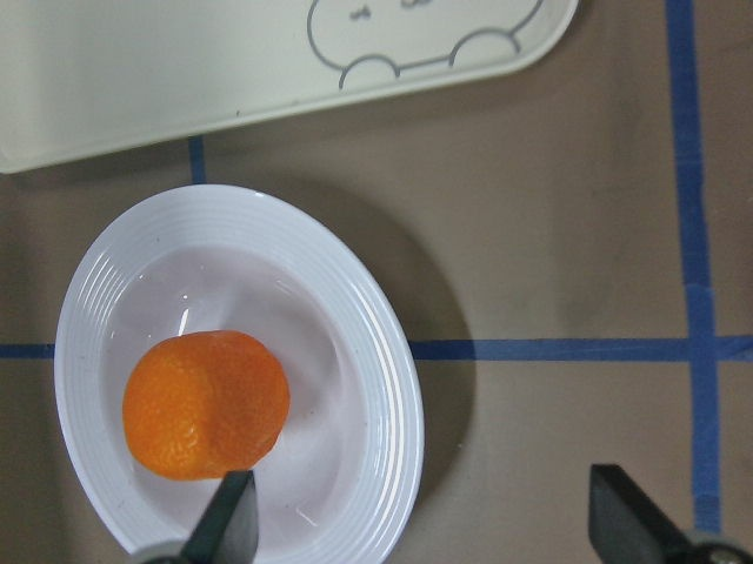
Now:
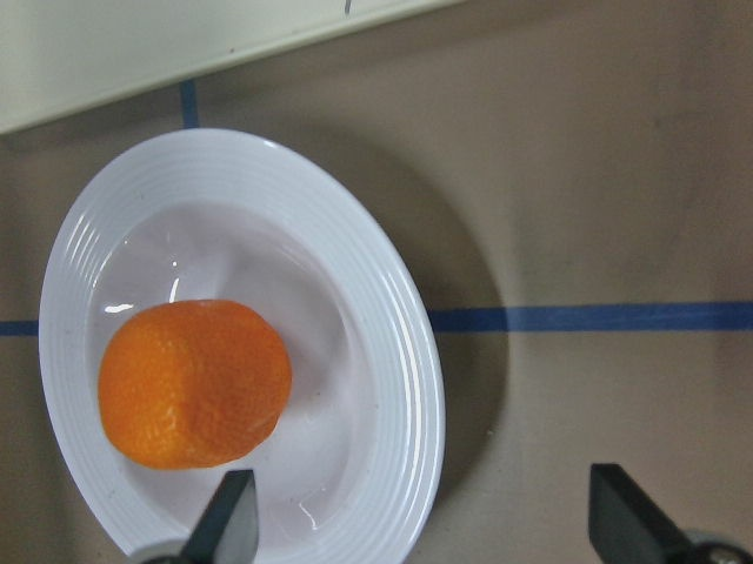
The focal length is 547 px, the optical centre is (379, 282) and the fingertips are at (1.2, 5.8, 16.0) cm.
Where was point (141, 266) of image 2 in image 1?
[154, 298]
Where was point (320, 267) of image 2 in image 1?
[316, 303]
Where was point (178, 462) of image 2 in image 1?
[196, 473]
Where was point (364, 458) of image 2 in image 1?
[354, 469]
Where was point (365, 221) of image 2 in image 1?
[357, 268]
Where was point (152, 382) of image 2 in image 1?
[176, 404]
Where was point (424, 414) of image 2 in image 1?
[406, 430]
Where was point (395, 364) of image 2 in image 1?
[382, 387]
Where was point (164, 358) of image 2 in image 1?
[187, 384]
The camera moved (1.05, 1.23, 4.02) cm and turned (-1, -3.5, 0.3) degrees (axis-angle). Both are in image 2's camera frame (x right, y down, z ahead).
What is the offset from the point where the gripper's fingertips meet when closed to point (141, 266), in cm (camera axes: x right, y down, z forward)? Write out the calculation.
In image 1: (154, 298)
Lens distortion: small
Without the rotation = (154, 298) rotated by (1, 3.5, -0.3) degrees = (192, 289)
Shift in x = 192 − 141 = 51 px
Pixels from centre = 192 − 379 = -187 px
Depth = (focal length × move right − pixels from centre × move ahead) / shift = (547 × 1.05 − (-187) × 4.02) / 51 = (574.35 − (-751.74)) / 51 = 1326.09 / 51 = 26.0 cm
Right of the camera = (x − centre x) × depth / focal length = (141 − 379) × 26.0 / 547 = -11.3 cm
Down from the camera = (y − centre y) × depth / focal length = (266 − 282) × 26.0 / 547 = -0.8 cm
Offset = (right, down, depth) − fingertips = (-11.3, -0.8, 26.0) − (1.2, 5.8, 16.0) = (-12.5, -6.6, 10.0) cm
Between the fingers? no
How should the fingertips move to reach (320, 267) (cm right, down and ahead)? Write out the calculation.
In image 1: (316, 303)
Lens distortion: small
Without the rotation = (316, 303) rotated by (1, 3.5, -0.3) degrees = (350, 294)
Shift in x = 350 − 320 = 30 px
Pixels from centre = 350 − 379 = -29 px
Depth = (focal length × move right − pixels from centre × move ahead) / shift = (547 × 1.05 − (-29) × 4.02) / 30 = (574.35 − (-116.58)) / 30 = 690.93 / 30 = 23.0 cm
Right of the camera = (x − centre x) × depth / focal length = (320 − 379) × 23.0 / 547 = -2.5 cm
Down from the camera = (y − centre y) × depth / focal length = (267 − 282) × 23.0 / 547 = -0.6 cm
Offset = (right, down, depth) − fingertips = (-2.5, -0.6, 23.0) − (1.2, 5.8, 16.0) = (-3.7, -6.4, 7.0) cm
Between the fingers? no
